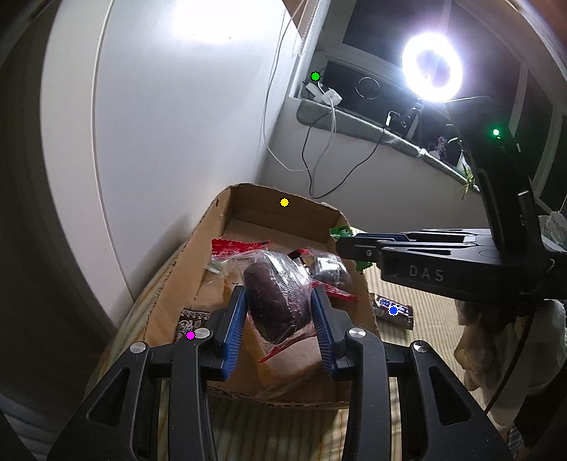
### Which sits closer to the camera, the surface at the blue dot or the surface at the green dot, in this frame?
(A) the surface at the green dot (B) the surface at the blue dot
(B)

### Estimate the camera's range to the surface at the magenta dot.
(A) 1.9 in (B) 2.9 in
(B)

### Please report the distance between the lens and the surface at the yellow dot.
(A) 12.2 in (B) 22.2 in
(A)

